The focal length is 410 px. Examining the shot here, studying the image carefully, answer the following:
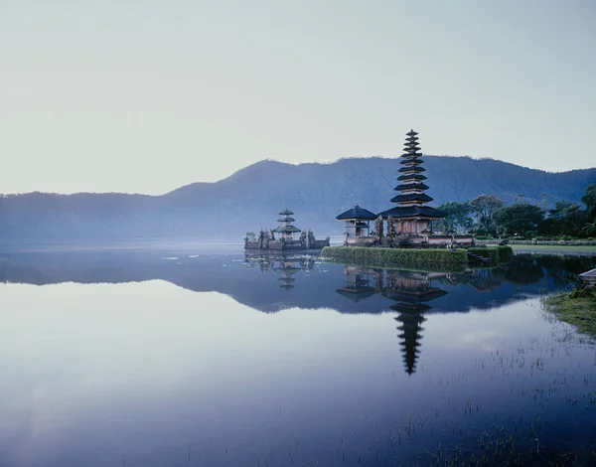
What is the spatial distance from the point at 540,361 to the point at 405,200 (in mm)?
44773

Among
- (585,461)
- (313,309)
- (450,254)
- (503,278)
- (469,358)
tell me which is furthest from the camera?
(450,254)

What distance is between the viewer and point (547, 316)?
17703 mm

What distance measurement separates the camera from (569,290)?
77.3 feet

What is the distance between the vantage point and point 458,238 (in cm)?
4797

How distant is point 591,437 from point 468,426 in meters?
2.08

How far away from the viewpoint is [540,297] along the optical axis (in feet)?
73.3

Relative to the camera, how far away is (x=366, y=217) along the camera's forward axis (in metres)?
62.7

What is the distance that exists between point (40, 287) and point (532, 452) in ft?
122

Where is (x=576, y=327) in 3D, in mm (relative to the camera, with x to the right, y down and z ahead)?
(10370, 3494, 15289)

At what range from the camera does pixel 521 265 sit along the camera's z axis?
132 ft

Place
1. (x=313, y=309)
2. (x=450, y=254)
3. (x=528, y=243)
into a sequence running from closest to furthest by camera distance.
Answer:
(x=313, y=309), (x=450, y=254), (x=528, y=243)

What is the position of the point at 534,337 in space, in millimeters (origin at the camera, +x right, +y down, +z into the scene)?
(8308, 3640, 14406)

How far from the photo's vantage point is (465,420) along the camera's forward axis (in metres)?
8.37

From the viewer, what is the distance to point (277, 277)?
37969mm

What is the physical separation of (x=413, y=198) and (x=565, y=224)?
43321 mm

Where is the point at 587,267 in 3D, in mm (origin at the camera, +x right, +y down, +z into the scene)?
(23613, 2795, 33500)

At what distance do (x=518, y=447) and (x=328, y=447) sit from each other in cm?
335

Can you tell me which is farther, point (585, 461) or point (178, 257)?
point (178, 257)

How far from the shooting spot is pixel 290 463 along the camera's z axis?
278 inches

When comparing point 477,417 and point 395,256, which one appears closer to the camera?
point 477,417

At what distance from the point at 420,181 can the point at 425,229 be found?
8.01 metres

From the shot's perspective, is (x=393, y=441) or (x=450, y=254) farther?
(x=450, y=254)
